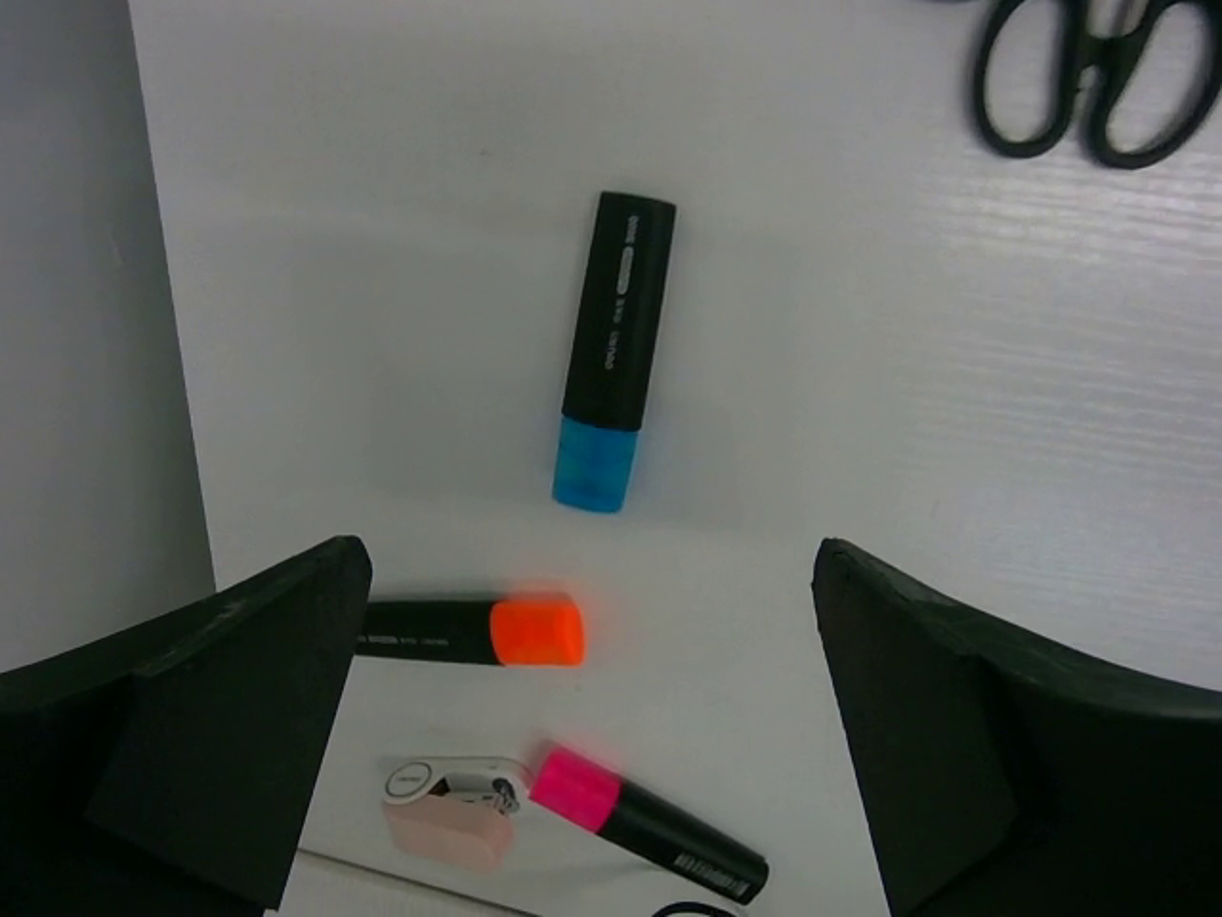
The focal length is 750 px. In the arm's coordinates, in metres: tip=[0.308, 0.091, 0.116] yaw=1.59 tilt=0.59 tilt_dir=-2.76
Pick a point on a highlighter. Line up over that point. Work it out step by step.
Highlighter: at (634, 228)
Going straight down, the gripper lands at: (678, 408)
Offset right in the image ~ -0.013 m
Offset up in the image ~ 0.058 m
Image right, in the arm's axes = (cos(yaw), sin(yaw)) = (cos(1.59), sin(1.59)) = (-0.019, 1.000)
Image up, in the arm's axes = (-sin(yaw), cos(yaw)) = (-1.000, -0.019)
Move = offset right * image right + offset up * image up = -0.013 * (-0.019, 1.000) + 0.058 * (-1.000, -0.019) = (-0.058, -0.014) m
Goal = tip + move = (0.308, 0.091) + (-0.058, -0.014) = (0.250, 0.077) m
Length of the move = sqrt((-0.058)**2 + (-0.014)**2) = 0.060 m
Lined up before the move (within 0.02 m)? 0.060 >= 0.02, so no
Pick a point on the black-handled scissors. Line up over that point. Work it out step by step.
Black-handled scissors: at (1114, 56)
Going straight down, the gripper lands at: (678, 408)
Offset right in the image ~ 0.112 m
Offset up in the image ~ 0.101 m
Image right, in the arm's axes = (cos(yaw), sin(yaw)) = (cos(1.59), sin(1.59)) = (-0.019, 1.000)
Image up, in the arm's axes = (-sin(yaw), cos(yaw)) = (-1.000, -0.019)
Move = offset right * image right + offset up * image up = 0.112 * (-0.019, 1.000) + 0.101 * (-1.000, -0.019) = (-0.103, 0.110) m
Goal = tip + move = (0.308, 0.091) + (-0.103, 0.110) = (0.205, 0.201) m
Length of the move = sqrt((-0.103)**2 + 0.110**2) = 0.151 m
Lined up before the move (within 0.02 m)? 0.151 >= 0.02, so no
